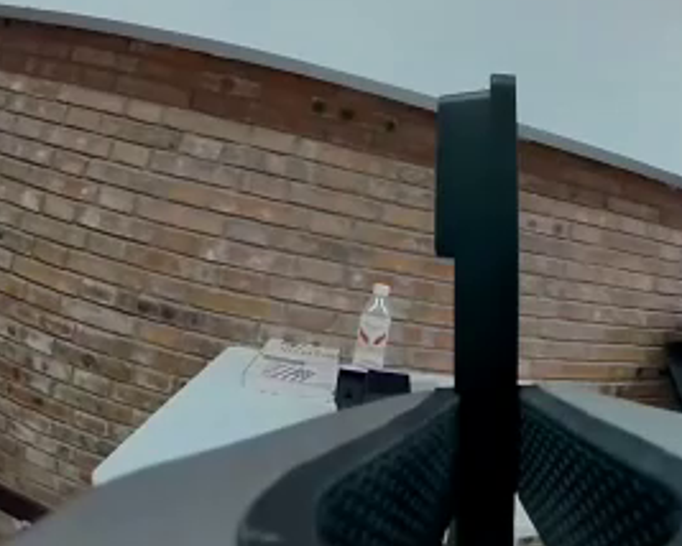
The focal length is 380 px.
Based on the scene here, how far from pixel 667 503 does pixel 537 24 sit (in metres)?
1.127

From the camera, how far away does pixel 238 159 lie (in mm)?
990

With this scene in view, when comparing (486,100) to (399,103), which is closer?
(486,100)

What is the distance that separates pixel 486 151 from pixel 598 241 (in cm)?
114.0

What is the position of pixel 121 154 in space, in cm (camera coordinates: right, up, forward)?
(-59.2, 28.4, 100.0)

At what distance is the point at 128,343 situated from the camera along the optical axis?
1.029m

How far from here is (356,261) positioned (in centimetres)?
99.7

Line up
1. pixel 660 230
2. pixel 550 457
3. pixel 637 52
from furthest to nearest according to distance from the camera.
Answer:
1. pixel 660 230
2. pixel 637 52
3. pixel 550 457

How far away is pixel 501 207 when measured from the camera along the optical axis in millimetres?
96

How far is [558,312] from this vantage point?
3.265 ft

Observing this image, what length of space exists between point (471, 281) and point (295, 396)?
0.705 metres

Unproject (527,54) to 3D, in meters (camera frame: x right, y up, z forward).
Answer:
(0.454, 0.565, 0.809)

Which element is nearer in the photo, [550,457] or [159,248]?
[550,457]

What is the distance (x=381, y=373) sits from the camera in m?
0.663

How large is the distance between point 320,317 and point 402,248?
26.8 cm

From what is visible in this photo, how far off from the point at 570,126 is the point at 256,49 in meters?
0.807

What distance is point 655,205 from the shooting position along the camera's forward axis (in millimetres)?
963

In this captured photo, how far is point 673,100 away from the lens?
31.50 inches

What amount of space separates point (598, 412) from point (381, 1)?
1006mm

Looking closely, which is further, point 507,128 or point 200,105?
point 200,105

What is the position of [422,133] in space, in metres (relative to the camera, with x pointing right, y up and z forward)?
(0.204, 0.370, 0.972)

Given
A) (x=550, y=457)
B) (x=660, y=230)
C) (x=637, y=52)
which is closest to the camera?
(x=550, y=457)

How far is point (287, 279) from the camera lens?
39.59 inches
